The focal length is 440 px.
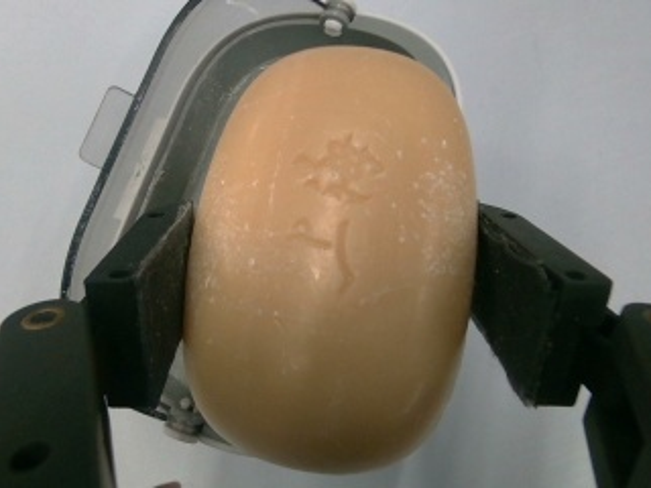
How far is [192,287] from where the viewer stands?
3.37 inches

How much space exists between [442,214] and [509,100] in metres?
0.124

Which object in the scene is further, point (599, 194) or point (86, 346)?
point (599, 194)

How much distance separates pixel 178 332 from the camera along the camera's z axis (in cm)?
8.8

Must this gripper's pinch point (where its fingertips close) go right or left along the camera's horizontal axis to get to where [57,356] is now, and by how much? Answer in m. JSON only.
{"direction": "left", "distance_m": 0.036}

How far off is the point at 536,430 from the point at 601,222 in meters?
0.082

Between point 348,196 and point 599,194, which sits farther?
point 599,194

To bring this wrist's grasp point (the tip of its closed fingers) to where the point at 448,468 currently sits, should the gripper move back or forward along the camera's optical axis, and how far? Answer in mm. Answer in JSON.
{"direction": "forward", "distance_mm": 48}

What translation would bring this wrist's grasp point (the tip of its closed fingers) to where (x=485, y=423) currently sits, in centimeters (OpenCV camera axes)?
(5.8, 6.8, 5.1)

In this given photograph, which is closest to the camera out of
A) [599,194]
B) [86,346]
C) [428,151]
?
[86,346]

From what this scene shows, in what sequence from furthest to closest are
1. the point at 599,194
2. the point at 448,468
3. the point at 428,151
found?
1. the point at 599,194
2. the point at 448,468
3. the point at 428,151

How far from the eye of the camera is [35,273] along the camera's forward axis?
0.162 metres

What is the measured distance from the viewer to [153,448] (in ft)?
0.500

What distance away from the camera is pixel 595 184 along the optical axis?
0.177 metres

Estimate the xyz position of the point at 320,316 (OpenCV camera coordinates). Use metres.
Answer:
(-0.001, 0.012, 0.075)

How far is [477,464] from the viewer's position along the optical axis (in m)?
0.157

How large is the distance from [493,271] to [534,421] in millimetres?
97

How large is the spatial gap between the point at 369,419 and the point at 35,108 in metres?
0.181

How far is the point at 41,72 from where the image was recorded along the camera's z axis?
0.582 feet

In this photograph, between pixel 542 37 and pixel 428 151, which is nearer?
pixel 428 151

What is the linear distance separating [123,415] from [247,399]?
0.100 meters

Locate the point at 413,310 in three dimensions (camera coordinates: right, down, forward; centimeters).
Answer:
(1.5, 1.2, 7.8)

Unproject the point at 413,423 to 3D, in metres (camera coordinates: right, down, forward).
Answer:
(0.016, 0.033, 0.083)

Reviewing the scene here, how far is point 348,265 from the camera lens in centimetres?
7.6

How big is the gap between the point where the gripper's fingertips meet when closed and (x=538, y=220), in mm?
106

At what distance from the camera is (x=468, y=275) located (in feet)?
0.285
